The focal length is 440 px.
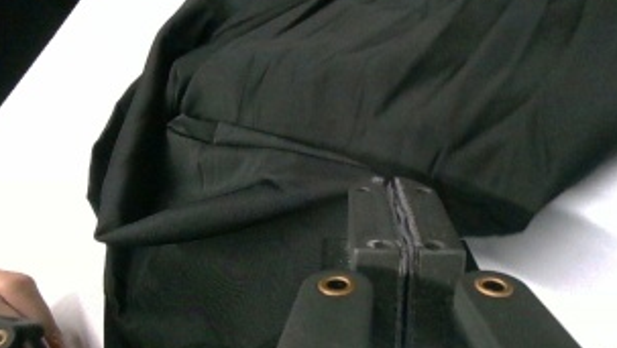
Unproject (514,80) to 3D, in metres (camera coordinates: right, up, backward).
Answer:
(0.063, 0.029, -0.131)

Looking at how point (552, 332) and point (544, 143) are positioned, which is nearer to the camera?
point (552, 332)

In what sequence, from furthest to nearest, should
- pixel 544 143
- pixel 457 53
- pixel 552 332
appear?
pixel 457 53, pixel 544 143, pixel 552 332

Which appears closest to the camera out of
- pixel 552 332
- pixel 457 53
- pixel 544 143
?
pixel 552 332

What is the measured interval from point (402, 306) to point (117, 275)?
0.568 feet

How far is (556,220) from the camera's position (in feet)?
0.35

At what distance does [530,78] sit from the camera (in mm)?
128

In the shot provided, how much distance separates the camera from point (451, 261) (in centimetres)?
7.5

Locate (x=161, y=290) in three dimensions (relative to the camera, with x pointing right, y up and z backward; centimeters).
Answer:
(-6.4, -5.1, -20.1)

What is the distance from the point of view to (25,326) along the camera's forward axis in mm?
170

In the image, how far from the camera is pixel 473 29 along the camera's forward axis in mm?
157

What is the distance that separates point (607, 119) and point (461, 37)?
0.07m

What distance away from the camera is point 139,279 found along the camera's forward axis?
208 mm

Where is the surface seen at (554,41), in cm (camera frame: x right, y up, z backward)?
(7.5, 4.0, -12.9)

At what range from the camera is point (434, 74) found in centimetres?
15.7

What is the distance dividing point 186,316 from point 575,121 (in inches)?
6.45

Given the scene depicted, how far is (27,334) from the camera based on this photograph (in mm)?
169

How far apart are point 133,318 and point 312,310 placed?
171mm

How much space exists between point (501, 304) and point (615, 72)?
0.08 metres

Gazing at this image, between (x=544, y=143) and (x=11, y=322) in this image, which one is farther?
(x=11, y=322)

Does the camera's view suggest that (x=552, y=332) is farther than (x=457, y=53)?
No

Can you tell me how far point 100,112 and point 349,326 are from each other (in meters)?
0.33

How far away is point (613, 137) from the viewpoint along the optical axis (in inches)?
4.16
